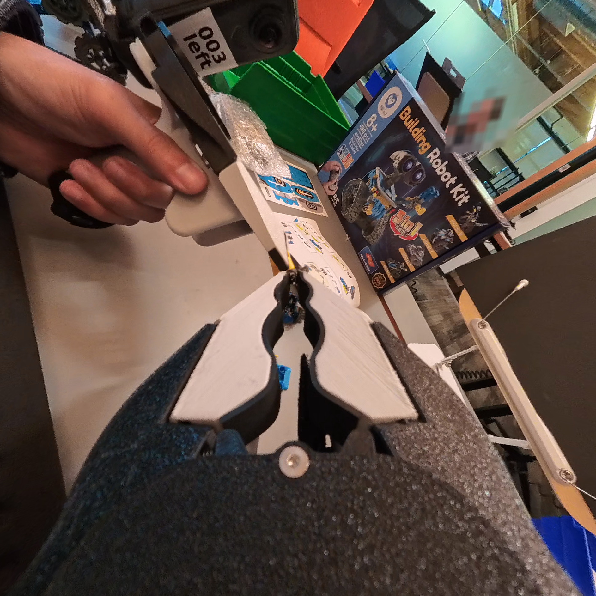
> Which is the more faraway one, pixel (501, 430) or the kit box @ (410, 192)?
Pixel (501, 430).
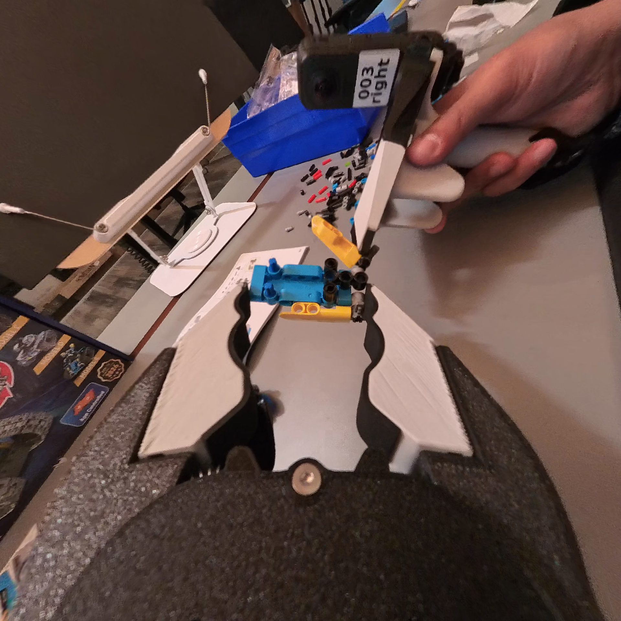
> Which is the more faraway one, the grey table @ (487, 319) or the blue brick assembly @ (292, 282)?
The grey table.
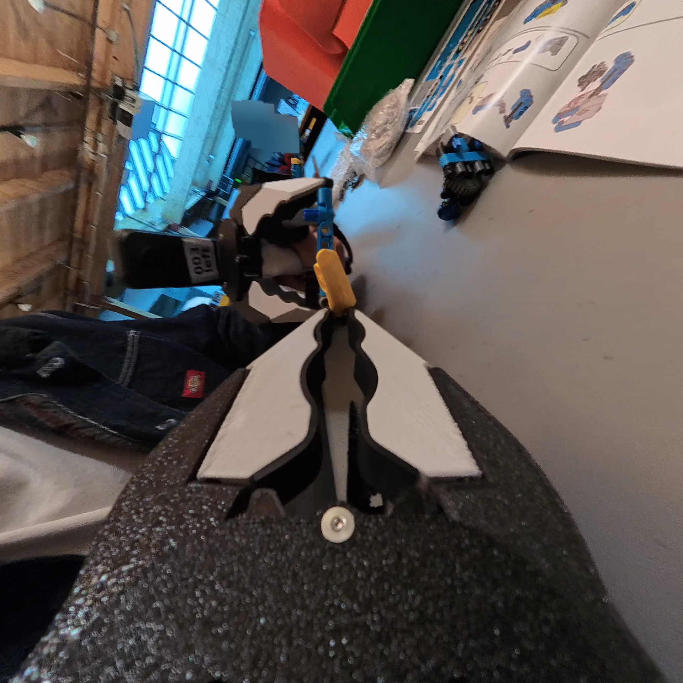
> Which is the more faraway one, pixel (144, 333) or the yellow beam @ (332, 281)?
Pixel (144, 333).
